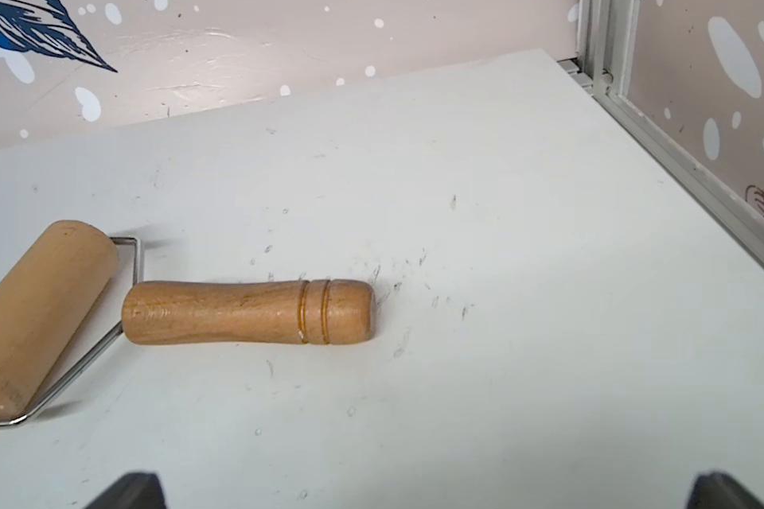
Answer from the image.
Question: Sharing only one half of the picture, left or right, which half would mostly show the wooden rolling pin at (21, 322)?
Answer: left

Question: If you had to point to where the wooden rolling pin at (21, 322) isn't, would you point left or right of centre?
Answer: right

